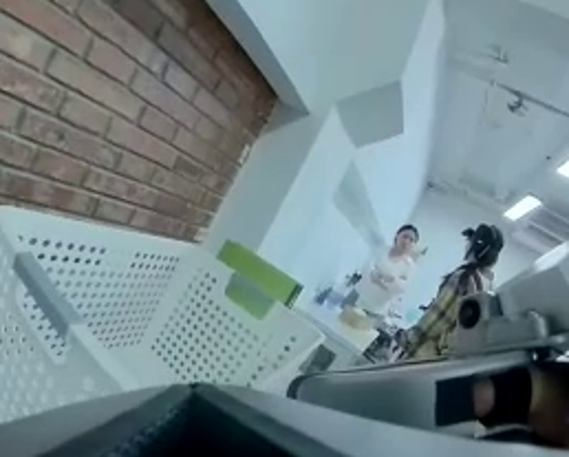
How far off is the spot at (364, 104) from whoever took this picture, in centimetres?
~109 centimetres.
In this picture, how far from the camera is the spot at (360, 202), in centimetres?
~245 centimetres.
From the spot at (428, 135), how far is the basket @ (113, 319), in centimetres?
~395 centimetres.
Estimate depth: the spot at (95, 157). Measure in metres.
~0.61 metres.
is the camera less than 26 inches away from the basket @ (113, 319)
Yes.
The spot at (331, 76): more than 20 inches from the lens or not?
Yes.
